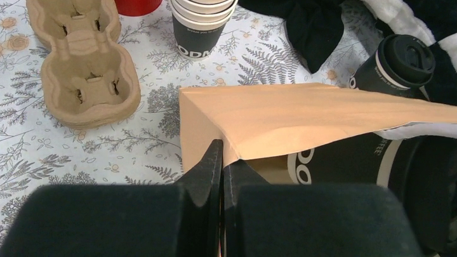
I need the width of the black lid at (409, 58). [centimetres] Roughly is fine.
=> 9 cm
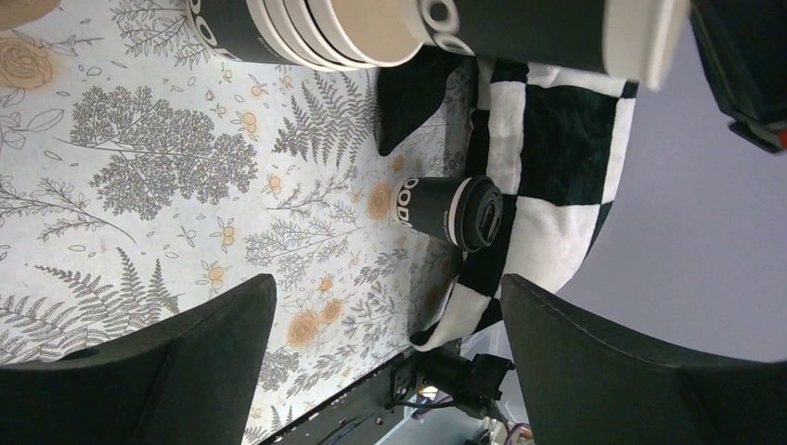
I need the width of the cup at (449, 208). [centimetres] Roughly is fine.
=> 7 cm
